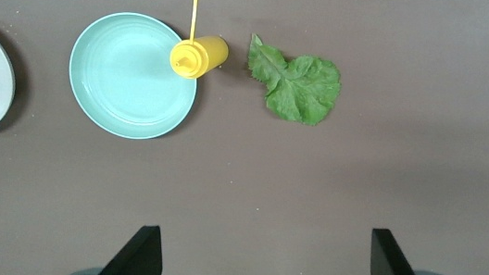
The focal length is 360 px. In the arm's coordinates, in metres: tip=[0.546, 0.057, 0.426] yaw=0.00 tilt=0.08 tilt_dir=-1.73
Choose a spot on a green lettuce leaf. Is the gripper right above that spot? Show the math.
Green lettuce leaf: at (302, 85)
Spot straight below the gripper: (286, 94)
Offset right in the picture ≈ 0.025 m
Offset up in the picture ≈ 0.013 m
Picture right, in the arm's axes = (cos(yaw), sin(yaw)) = (cos(0.00), sin(0.00)) = (1.000, 0.000)
Picture up, in the arm's axes = (-sin(yaw), cos(yaw)) = (0.000, 1.000)
Move = offset right · picture right + offset up · picture up = 0.025 · (1.000, 0.000) + 0.013 · (0.000, 1.000) = (0.025, 0.013) m
Goal = tip + move = (0.546, 0.057) + (0.025, 0.013) = (0.571, 0.070) m
Distance to move = √(0.025² + 0.013²) = 0.028 m
Lined up (within 0.02 m)? 0.028 ≥ 0.02, so no
